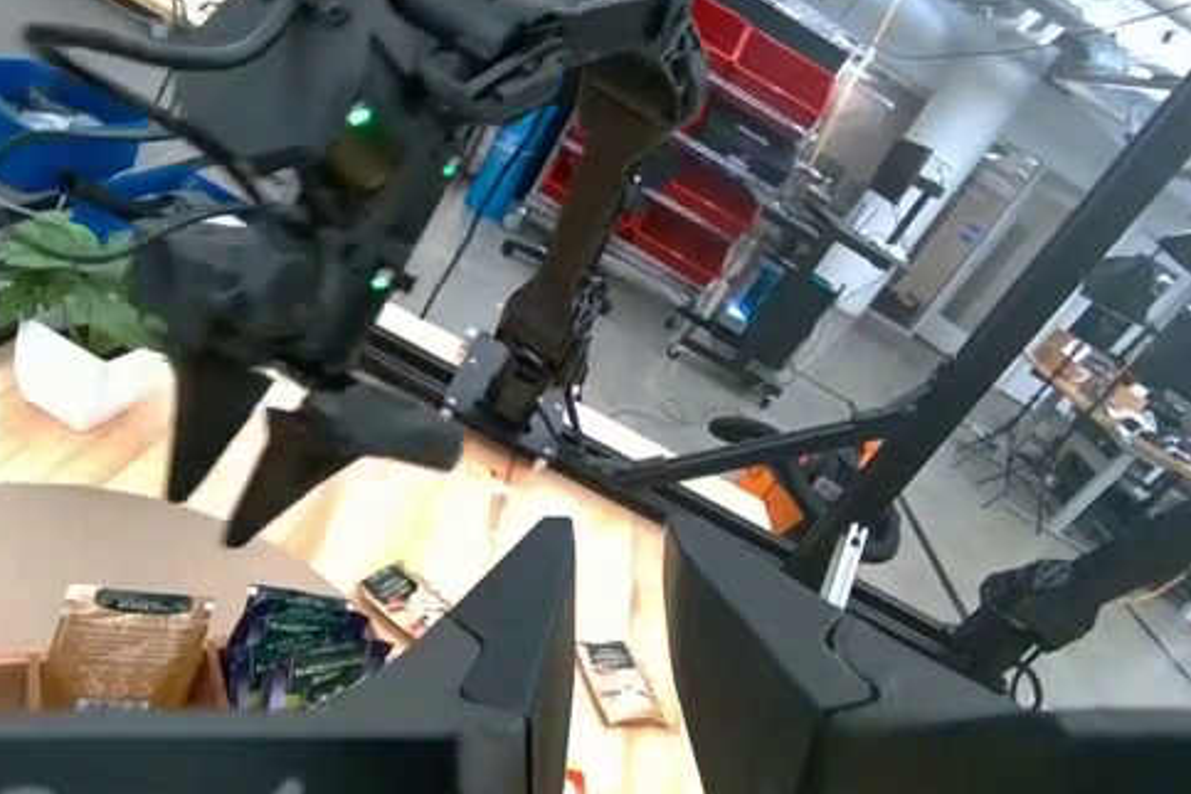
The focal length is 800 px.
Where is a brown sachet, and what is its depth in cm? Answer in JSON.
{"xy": [124, 659], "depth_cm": 37.3}
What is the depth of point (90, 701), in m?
0.371
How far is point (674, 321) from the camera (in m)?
4.388
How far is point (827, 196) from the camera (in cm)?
408.1
